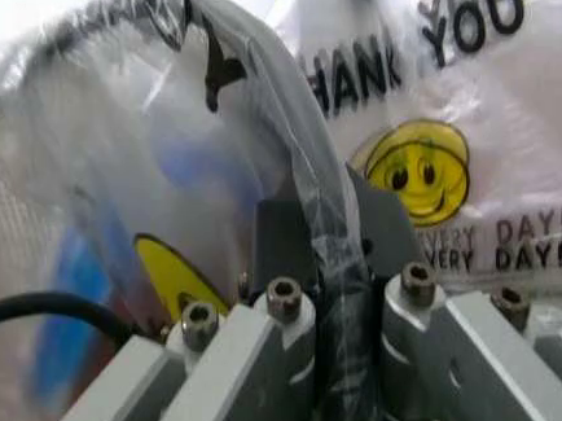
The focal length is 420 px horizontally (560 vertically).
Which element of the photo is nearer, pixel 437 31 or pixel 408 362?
pixel 408 362

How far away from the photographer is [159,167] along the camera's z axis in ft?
0.565

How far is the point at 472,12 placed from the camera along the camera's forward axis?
1.033 ft

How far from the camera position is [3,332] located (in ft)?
0.618

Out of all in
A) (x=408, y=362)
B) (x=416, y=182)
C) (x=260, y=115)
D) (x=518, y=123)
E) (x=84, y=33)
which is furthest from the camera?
(x=416, y=182)

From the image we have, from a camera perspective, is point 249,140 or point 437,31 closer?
point 249,140

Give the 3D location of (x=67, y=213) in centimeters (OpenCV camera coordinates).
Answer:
(-9.8, 0.1, 19.0)

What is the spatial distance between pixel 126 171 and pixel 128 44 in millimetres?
41

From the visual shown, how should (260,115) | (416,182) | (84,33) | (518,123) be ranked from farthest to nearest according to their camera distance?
(416,182)
(518,123)
(84,33)
(260,115)

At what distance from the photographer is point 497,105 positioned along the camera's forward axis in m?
0.316

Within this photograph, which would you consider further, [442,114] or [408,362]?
[442,114]

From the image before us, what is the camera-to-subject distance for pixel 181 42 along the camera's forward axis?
0.473 feet

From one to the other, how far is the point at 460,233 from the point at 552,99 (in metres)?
0.107

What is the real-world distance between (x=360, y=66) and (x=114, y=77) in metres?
0.274

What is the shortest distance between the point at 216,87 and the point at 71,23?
70mm

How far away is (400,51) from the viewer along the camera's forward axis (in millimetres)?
366

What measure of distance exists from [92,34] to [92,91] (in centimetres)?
1.8

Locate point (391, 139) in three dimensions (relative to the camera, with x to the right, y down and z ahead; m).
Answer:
(0.104, -0.051, 0.395)

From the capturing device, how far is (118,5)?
15.3 cm

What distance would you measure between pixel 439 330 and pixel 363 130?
0.324m

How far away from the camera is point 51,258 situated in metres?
0.192

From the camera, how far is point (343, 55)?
1.281 feet

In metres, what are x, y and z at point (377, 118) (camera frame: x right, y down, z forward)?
(0.092, -0.065, 0.397)
